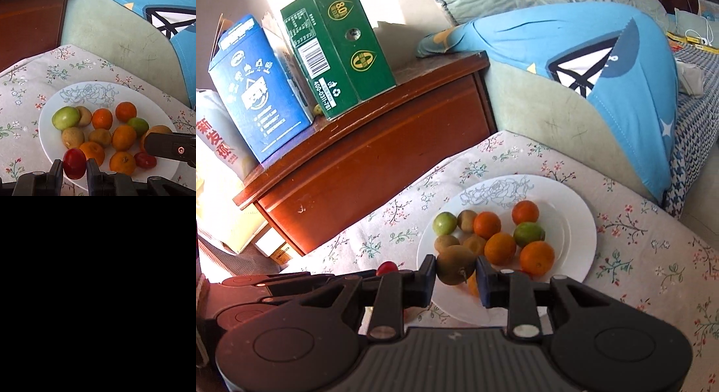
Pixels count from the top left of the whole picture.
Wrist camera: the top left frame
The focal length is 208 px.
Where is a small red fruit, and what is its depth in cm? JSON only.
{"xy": [74, 163], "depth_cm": 14.3}
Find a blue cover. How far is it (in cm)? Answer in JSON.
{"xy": [173, 14], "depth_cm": 29.2}
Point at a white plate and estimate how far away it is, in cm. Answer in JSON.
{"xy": [49, 133], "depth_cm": 25.8}
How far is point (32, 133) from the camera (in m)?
0.271
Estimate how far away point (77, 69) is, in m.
0.383
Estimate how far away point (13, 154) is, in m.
0.243
